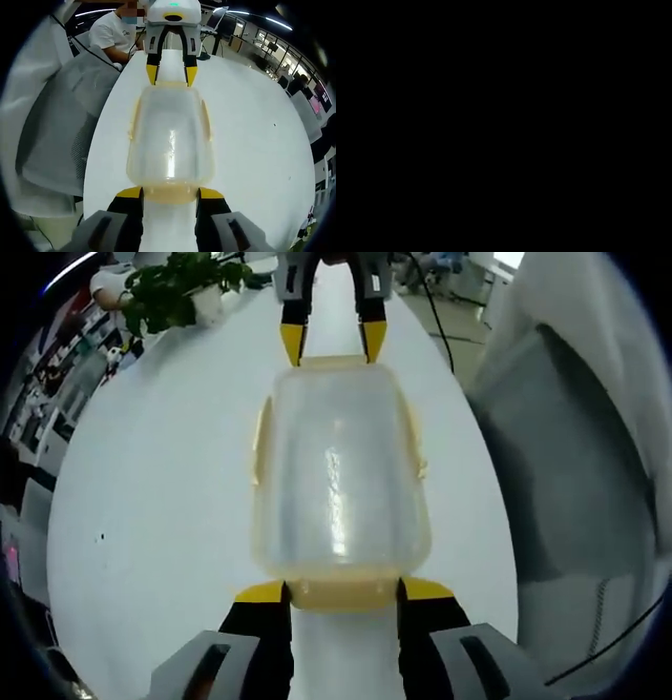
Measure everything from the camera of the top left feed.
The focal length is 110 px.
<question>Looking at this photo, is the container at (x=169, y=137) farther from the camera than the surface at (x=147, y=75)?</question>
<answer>No.</answer>
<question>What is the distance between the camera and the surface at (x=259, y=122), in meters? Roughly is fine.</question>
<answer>0.28 meters.</answer>
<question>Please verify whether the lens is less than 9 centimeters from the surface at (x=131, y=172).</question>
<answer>No.</answer>
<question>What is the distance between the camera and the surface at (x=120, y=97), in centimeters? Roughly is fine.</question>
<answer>29 centimeters.</answer>
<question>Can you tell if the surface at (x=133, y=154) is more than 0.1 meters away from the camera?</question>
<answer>Yes.</answer>
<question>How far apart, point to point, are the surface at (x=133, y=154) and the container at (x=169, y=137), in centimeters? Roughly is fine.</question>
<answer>8 centimeters.</answer>
